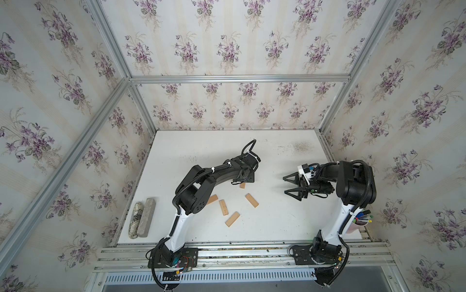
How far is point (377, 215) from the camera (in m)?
0.829
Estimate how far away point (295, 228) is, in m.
0.836
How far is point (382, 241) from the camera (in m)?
0.803
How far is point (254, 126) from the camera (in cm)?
125.3
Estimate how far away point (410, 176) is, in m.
0.686
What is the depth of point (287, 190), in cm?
79.3
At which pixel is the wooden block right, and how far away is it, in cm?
(251, 199), 91.3 cm
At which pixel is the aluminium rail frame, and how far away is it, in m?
(362, 256), 0.754 m
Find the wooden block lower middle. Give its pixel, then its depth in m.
(224, 209), 0.873 m
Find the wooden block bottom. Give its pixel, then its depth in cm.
(229, 222), 83.7 cm
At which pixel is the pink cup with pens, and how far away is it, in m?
(361, 219), 0.768 m
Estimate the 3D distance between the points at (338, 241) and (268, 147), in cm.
64.4
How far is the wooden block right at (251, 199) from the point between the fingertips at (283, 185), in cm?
18.6
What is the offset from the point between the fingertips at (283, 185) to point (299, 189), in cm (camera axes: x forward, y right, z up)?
-7.5, 4.5, -0.5
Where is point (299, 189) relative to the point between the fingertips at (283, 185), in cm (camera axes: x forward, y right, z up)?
-7.5, 4.9, -0.3
